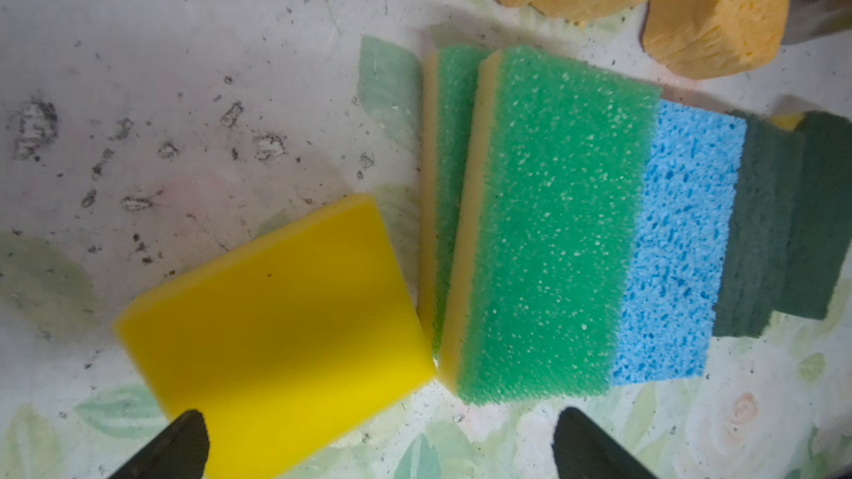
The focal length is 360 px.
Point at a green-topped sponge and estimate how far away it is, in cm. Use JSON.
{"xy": [564, 121], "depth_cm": 12.4}
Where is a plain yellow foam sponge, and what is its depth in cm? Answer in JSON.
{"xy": [280, 340], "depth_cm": 11.8}
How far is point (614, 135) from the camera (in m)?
0.131
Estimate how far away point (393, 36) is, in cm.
14.4
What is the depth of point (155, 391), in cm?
10.9
